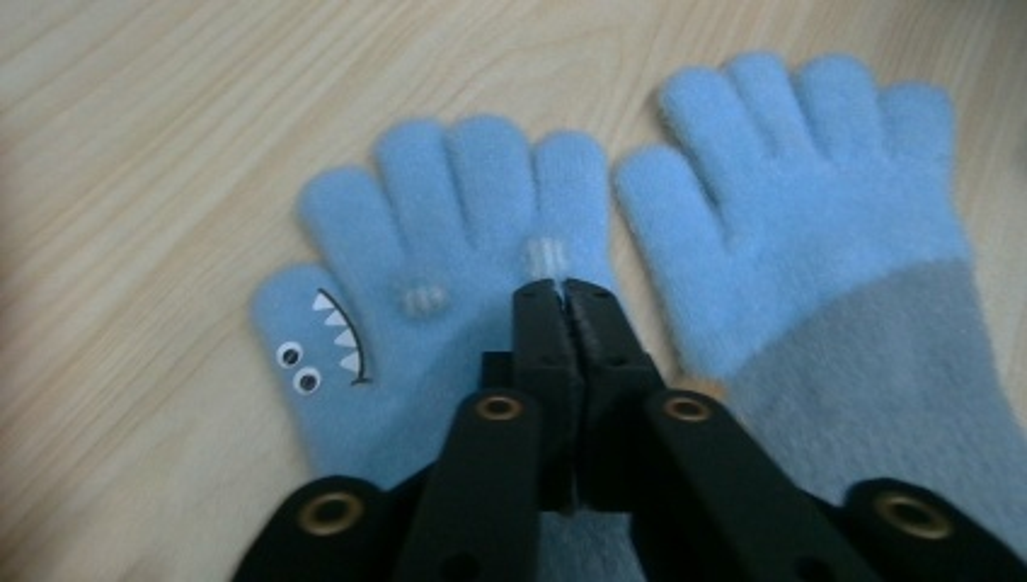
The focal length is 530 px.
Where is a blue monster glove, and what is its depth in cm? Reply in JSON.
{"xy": [802, 246], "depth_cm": 12.3}
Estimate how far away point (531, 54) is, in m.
0.152
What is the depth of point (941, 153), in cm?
13.3
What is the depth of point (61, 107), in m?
0.138
